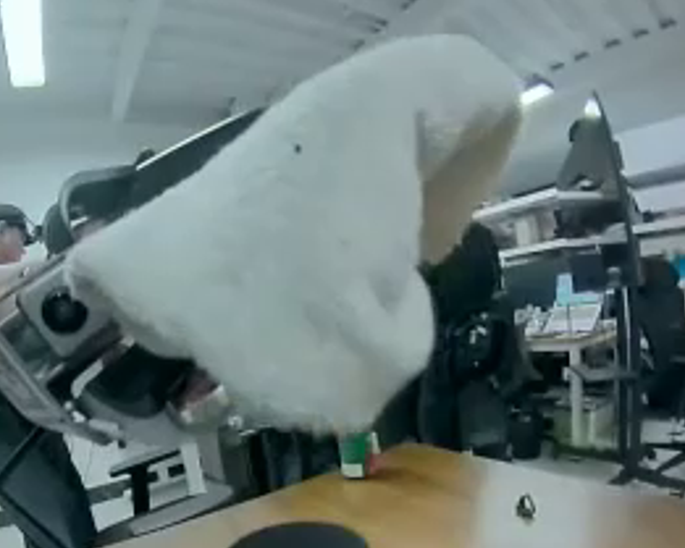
- the point at (127, 108) depth estimate: 2.61 meters
- sensor-to-point at (549, 544) distance: 0.33 meters
- camera depth of the point at (339, 515): 0.45 meters
- the point at (636, 352) depth estimate: 1.59 meters
